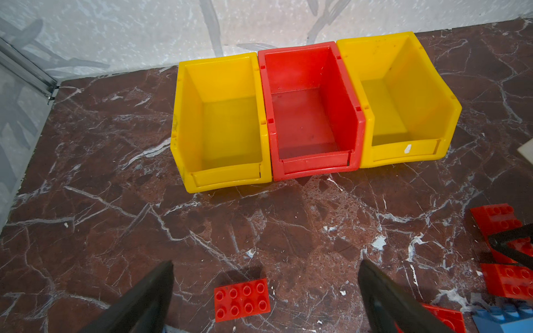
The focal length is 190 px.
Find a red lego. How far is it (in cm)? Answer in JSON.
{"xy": [241, 300], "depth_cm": 21.8}
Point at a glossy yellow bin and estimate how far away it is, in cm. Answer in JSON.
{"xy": [409, 104], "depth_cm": 29.7}
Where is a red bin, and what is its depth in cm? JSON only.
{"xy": [315, 117], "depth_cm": 32.5}
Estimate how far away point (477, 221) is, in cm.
25.3
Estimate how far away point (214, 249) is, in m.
0.258
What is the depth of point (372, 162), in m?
0.254
